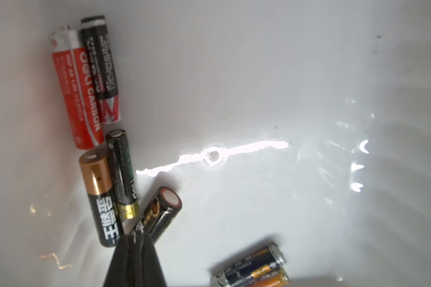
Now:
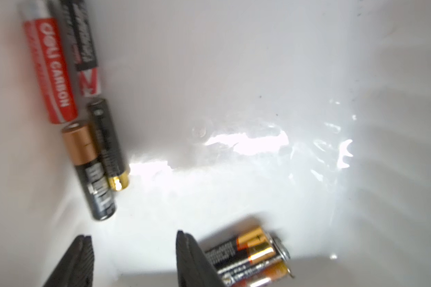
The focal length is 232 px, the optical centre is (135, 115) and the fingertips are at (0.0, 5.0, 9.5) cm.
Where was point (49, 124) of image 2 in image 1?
[70, 147]
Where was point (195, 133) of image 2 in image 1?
[207, 157]
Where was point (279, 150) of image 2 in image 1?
[290, 174]
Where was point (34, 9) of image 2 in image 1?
[66, 40]
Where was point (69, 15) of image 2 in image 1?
[94, 46]
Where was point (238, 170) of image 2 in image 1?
[249, 193]
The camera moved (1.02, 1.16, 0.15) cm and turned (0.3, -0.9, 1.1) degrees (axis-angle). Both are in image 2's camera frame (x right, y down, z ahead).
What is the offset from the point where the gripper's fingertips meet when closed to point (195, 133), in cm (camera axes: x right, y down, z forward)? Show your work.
Match in image 1: (207, 157)
Lens distortion: small
Without the rotation = (207, 157) rotated by (-0.3, 0.9, -1.1) degrees = (212, 157)
Parallax in y = 157 - 133 = 24 px
Pixels from centre = 157 - 115 = 42 px
Depth = (focal length * move down - pixels from centre * move ahead) / parallax = (232 * 1.16 - 42 * 0.15) / 24 = (269.12 - 6.3) / 24 = 262.82 / 24 = 11.0 cm
Right of the camera = (x - centre x) * depth / focal length = (195 - 135) * 11.0 / 232 = 2.8 cm
Down from the camera = (y - centre y) * depth / focal length = (133 - 115) * 11.0 / 232 = 0.9 cm
From the fingertips = (right, down, depth) - fingertips = (2.8, 0.9, 11.0) - (0.0, 5.0, 9.5) = (2.8, -4.1, 1.5) cm
Between the fingers? no
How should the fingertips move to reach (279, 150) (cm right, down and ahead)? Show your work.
Match in image 1: (290, 174)
Lens distortion: small
Without the rotation = (290, 174) rotated by (-0.3, 0.9, -1.1) degrees = (297, 173)
Parallax in y = 173 - 150 = 23 px
Pixels from centre = 173 - 115 = 58 px
Depth = (focal length * move down - pixels from centre * move ahead) / parallax = (232 * 1.16 - 58 * 0.15) / 23 = (269.12 - 8.7) / 23 = 260.42 / 23 = 11.3 cm
Right of the camera = (x - centre x) * depth / focal length = (279 - 135) * 11.3 / 232 = 7.0 cm
Down from the camera = (y - centre y) * depth / focal length = (150 - 115) * 11.3 / 232 = 1.7 cm
From the fingertips = (right, down, depth) - fingertips = (7.0, 1.7, 11.3) - (0.0, 5.0, 9.5) = (7.0, -3.3, 1.8) cm
Between the fingers? no
